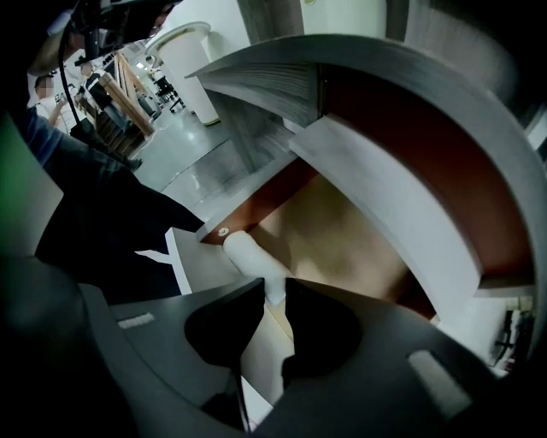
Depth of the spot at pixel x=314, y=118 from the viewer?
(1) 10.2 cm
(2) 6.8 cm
1

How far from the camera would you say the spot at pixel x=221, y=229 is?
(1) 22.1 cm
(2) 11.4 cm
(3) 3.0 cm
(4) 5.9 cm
2

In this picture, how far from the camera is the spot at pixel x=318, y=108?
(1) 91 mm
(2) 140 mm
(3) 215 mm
1

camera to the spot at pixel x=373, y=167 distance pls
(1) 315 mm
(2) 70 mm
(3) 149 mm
2

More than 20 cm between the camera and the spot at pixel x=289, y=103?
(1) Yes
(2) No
2

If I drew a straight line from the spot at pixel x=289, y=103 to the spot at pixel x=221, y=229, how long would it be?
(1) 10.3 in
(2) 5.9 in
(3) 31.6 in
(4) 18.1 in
2

